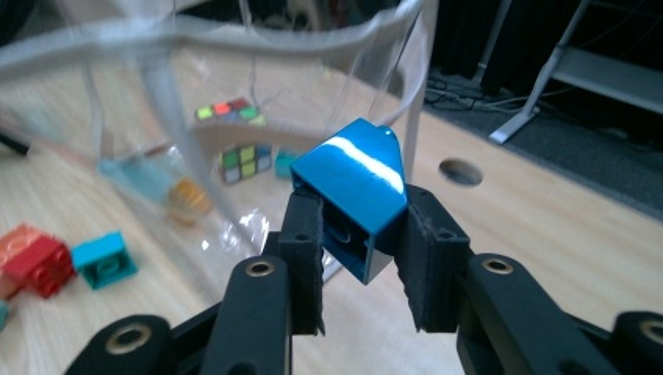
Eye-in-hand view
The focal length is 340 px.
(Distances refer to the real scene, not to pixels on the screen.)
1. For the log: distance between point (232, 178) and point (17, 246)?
about 16.7 centimetres
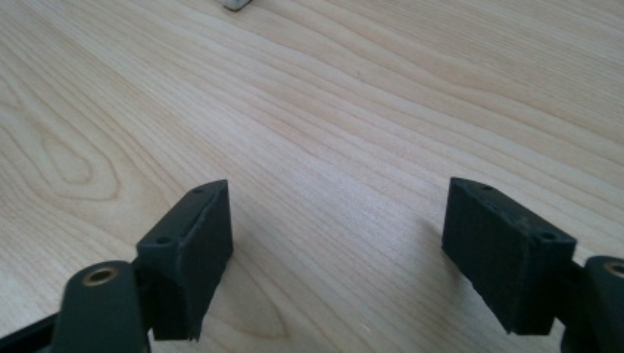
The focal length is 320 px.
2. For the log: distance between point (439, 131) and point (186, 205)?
about 10.1 centimetres
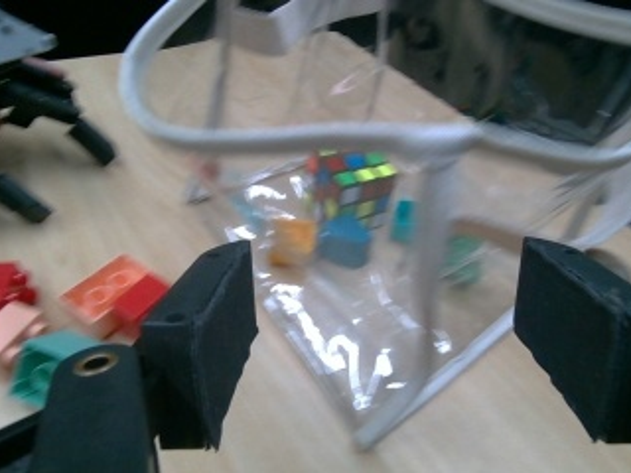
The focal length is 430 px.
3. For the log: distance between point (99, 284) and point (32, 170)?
about 16.8 centimetres
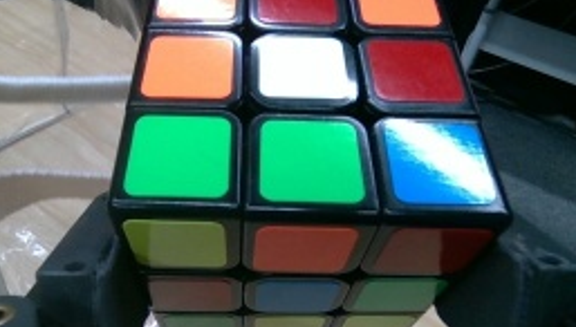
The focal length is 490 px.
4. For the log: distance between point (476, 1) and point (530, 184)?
about 74.3 centimetres
